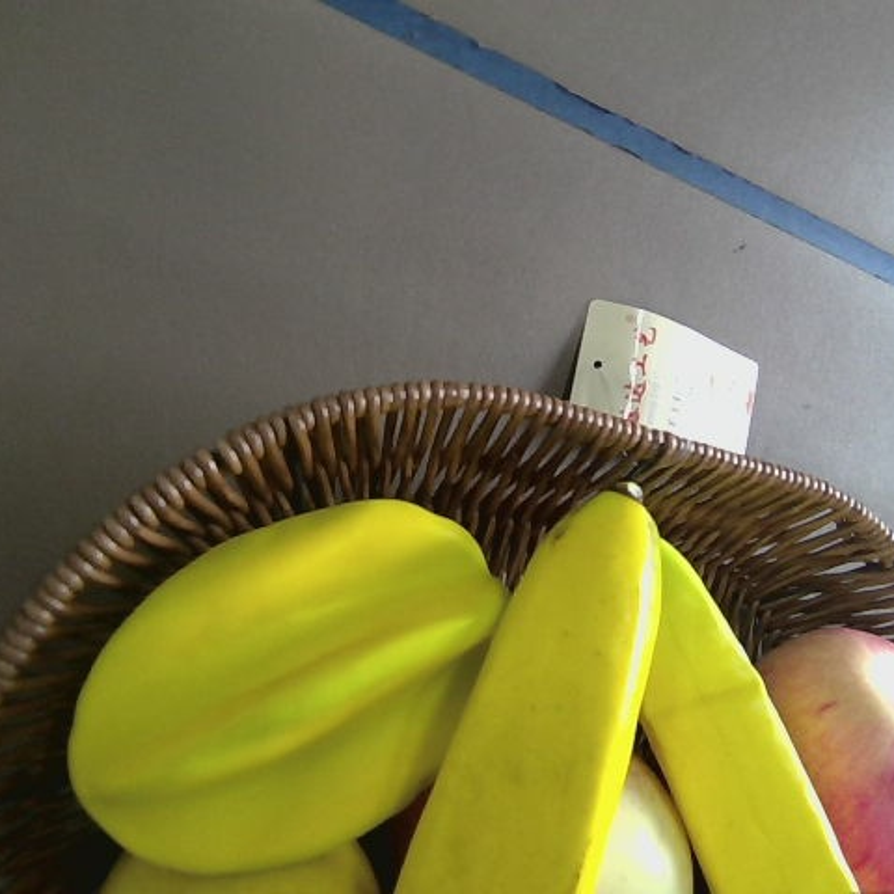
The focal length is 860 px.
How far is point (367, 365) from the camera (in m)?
0.246
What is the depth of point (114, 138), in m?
0.214
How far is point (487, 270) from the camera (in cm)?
25.7
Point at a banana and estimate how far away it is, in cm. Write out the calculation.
Position in the image: (524, 799)
Edges: (478, 682), (634, 737)
Size in the image = sqrt((634 - 478)^2 + (737 - 682)^2) = 165 px
True size ≈ 3.6 cm
Distance from the camera = focal length * true size / size in the image = 860 * 3.6 / 165 = 18.8 cm
